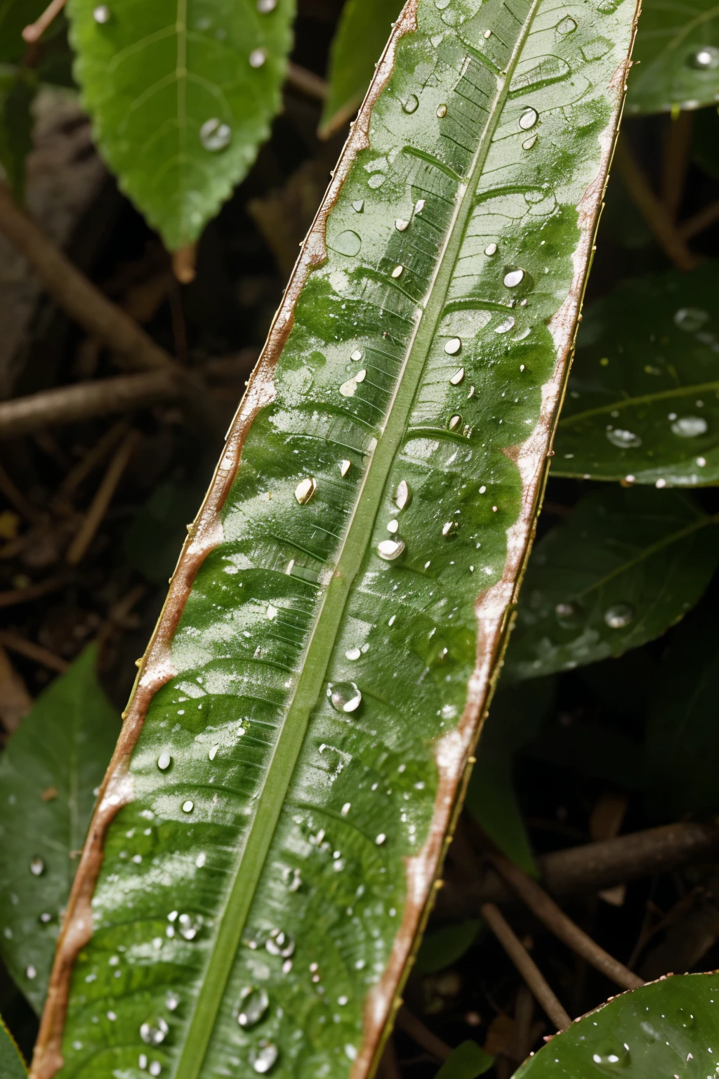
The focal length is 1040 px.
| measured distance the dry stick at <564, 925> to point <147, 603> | 161mm |
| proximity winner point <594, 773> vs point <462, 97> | point <462, 97> |
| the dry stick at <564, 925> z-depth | 236mm |
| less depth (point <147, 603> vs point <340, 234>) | point <340, 234> |
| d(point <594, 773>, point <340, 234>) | 161mm |
